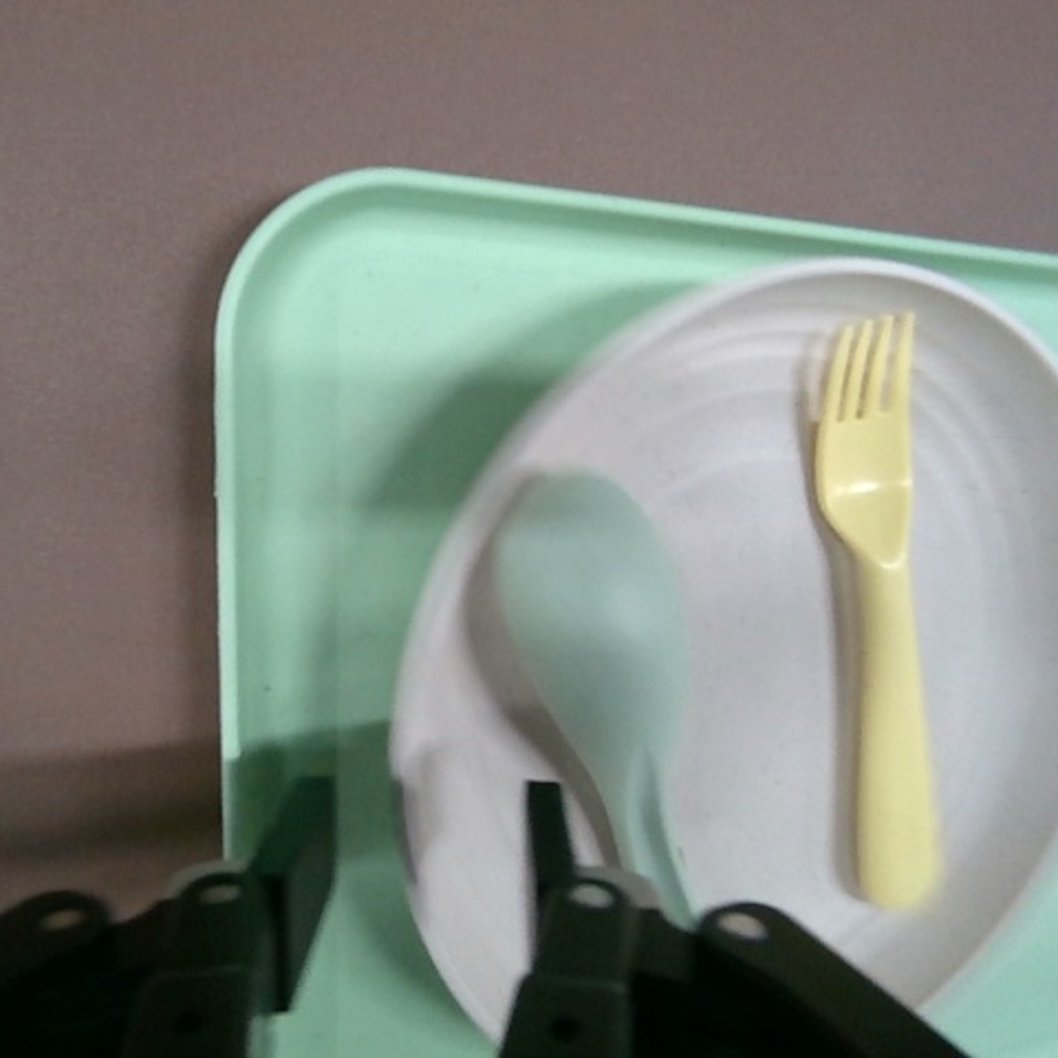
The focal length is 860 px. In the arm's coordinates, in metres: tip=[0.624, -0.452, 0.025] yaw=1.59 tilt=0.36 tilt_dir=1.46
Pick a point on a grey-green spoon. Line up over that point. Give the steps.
Grey-green spoon: at (596, 618)
Going straight down, the gripper lands at: (427, 861)
Error right in the image ≈ 0.036 m
Error up in the image ≈ 0.044 m
Image right, in the arm's axes = (cos(yaw), sin(yaw)) = (cos(1.59), sin(1.59)) = (-0.019, 1.000)
Image up, in the arm's axes = (-sin(yaw), cos(yaw)) = (-1.000, -0.019)
Move = error right · image right + error up · image up = 0.036 · (-0.019, 1.000) + 0.044 · (-1.000, -0.019) = (-0.045, 0.035) m
Target = tip + move = (0.624, -0.452) + (-0.045, 0.035) = (0.579, -0.417) m
Length of the move = √((-0.045)² + 0.035²) = 0.057 m
Lined up already (within 0.02 m)? 0.057 ≥ 0.02, so no
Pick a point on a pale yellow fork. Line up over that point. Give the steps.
Pale yellow fork: at (884, 640)
Going straight down, the gripper lands at: (427, 861)
Error right in the image ≈ 0.125 m
Error up in the image ≈ 0.028 m
Image right, in the arm's axes = (cos(yaw), sin(yaw)) = (cos(1.59), sin(1.59)) = (-0.019, 1.000)
Image up, in the arm's axes = (-sin(yaw), cos(yaw)) = (-1.000, -0.019)
Move = error right · image right + error up · image up = 0.125 · (-0.019, 1.000) + 0.028 · (-1.000, -0.019) = (-0.030, 0.124) m
Target = tip + move = (0.624, -0.452) + (-0.030, 0.124) = (0.594, -0.328) m
Length of the move = √((-0.030)² + 0.124²) = 0.128 m
Lined up already (within 0.02 m)? 0.128 ≥ 0.02, so no
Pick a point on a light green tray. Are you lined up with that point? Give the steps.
Light green tray: at (318, 439)
Going straight down, the gripper lands at: (427, 861)
Error right in the image ≈ -0.014 m
Error up in the image ≈ 0.081 m
Image right, in the arm's axes = (cos(yaw), sin(yaw)) = (cos(1.59), sin(1.59)) = (-0.019, 1.000)
Image up, in the arm's axes = (-sin(yaw), cos(yaw)) = (-1.000, -0.019)
Move = error right · image right + error up · image up = -0.014 · (-0.019, 1.000) + 0.081 · (-1.000, -0.019) = (-0.081, -0.016) m
Target = tip + move = (0.624, -0.452) + (-0.081, -0.016) = (0.543, -0.468) m
Length of the move = √((-0.081)² + (-0.016)²) = 0.083 m
Lined up (within 0.02 m)? 0.083 ≥ 0.02, so no
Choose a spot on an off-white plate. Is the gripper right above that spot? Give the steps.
Off-white plate: at (1003, 571)
Going straight down, the gripper lands at: (427, 861)
Error right in the image ≈ 0.175 m
Error up in the image ≈ 0.040 m
Image right, in the arm's axes = (cos(yaw), sin(yaw)) = (cos(1.59), sin(1.59)) = (-0.019, 1.000)
Image up, in the arm's axes = (-sin(yaw), cos(yaw)) = (-1.000, -0.019)
Move = error right · image right + error up · image up = 0.175 · (-0.019, 1.000) + 0.040 · (-1.000, -0.019) = (-0.043, 0.174) m
Target = tip + move = (0.624, -0.452) + (-0.043, 0.174) = (0.581, -0.278) m
Length of the move = √((-0.043)² + 0.174²) = 0.179 m
Lined up (within 0.02 m)? 0.179 ≥ 0.02, so no
